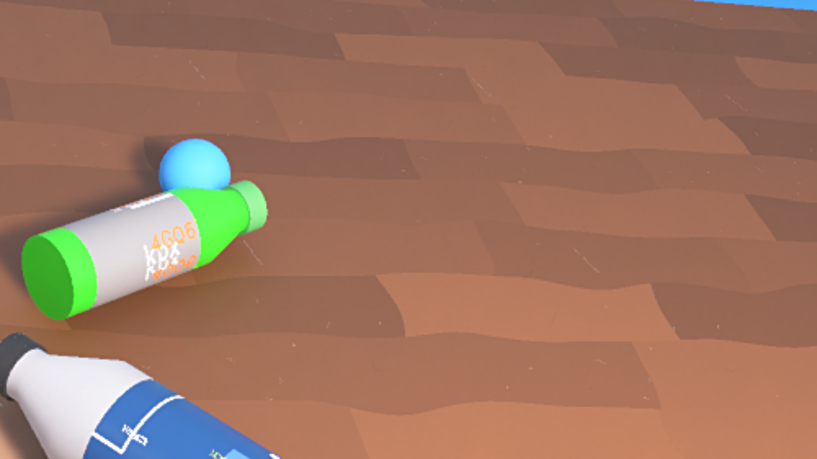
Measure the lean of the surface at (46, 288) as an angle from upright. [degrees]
Approx. 0 deg
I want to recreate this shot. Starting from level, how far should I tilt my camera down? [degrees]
Approx. 32 deg
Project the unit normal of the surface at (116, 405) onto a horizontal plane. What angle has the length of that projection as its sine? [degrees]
Approx. 23 deg
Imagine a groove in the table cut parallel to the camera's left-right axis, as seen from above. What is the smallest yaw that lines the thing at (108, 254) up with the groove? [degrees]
Approx. 47 deg
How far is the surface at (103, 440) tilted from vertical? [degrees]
Approx. 35 deg
